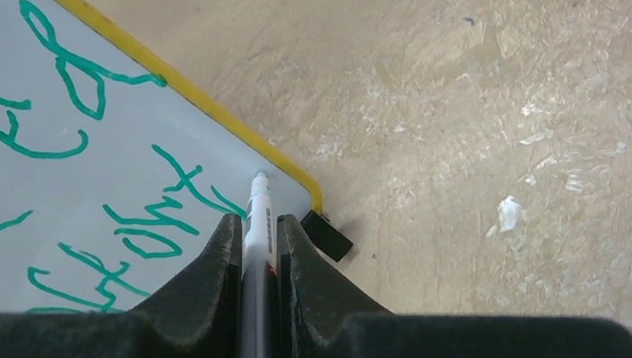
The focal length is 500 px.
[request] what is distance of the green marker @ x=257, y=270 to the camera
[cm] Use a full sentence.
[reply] The z-distance from the camera to the green marker @ x=257, y=270 is 11.3 cm.
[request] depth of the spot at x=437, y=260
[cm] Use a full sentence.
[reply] The depth of the spot at x=437, y=260 is 24.3 cm.
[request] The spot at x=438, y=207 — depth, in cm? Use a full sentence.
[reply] From where the picture was taken, the spot at x=438, y=207 is about 25.0 cm away.
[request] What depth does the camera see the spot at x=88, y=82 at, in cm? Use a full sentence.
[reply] The camera is separated from the spot at x=88, y=82 by 17.2 cm.
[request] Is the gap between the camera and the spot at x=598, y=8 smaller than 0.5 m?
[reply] Yes.
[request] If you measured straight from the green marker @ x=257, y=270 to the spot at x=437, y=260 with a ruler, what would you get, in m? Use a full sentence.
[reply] The segment joining the green marker @ x=257, y=270 and the spot at x=437, y=260 has a length of 0.149 m.
